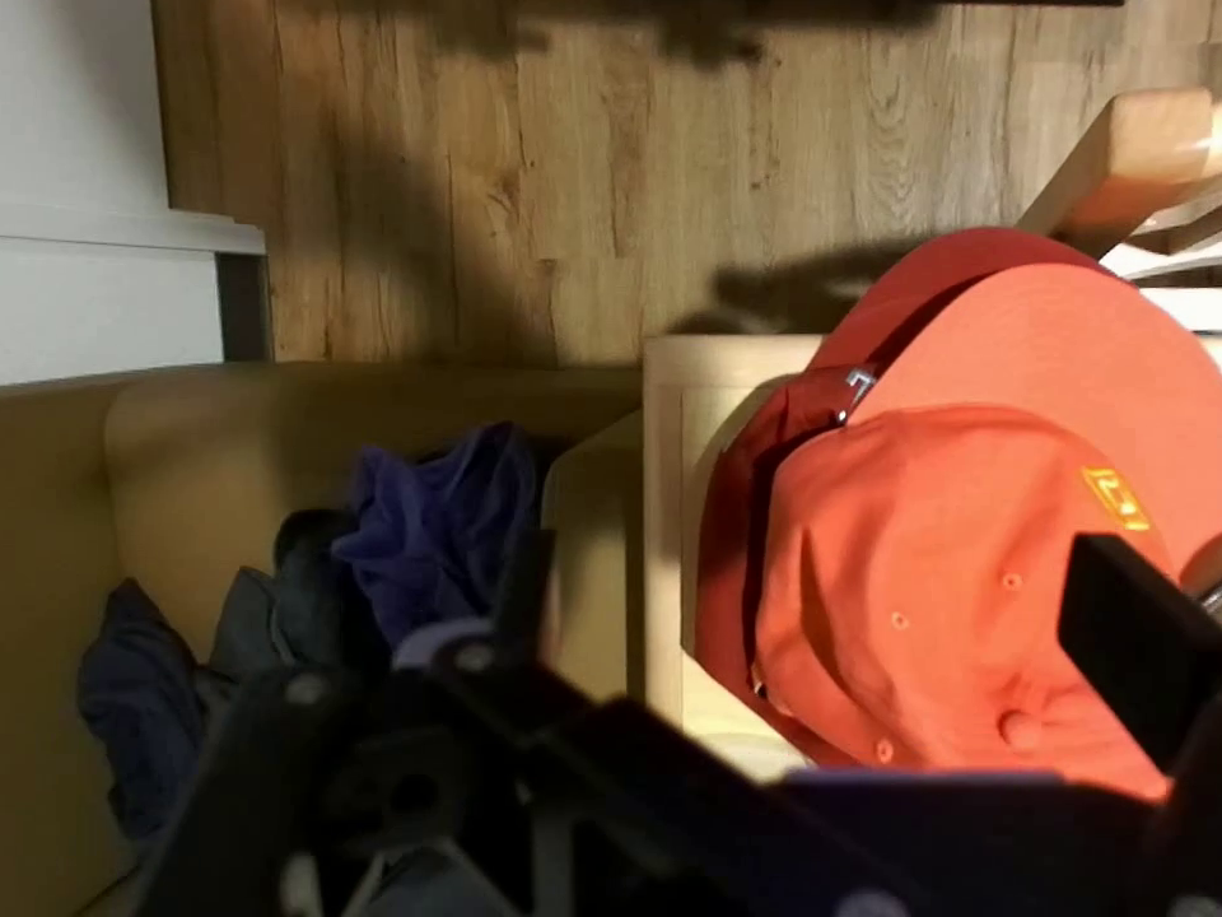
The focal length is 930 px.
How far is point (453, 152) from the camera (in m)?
1.288
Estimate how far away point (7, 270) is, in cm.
95.5
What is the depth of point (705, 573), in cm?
47.4
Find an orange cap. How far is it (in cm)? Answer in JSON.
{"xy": [1048, 428], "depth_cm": 39.6}
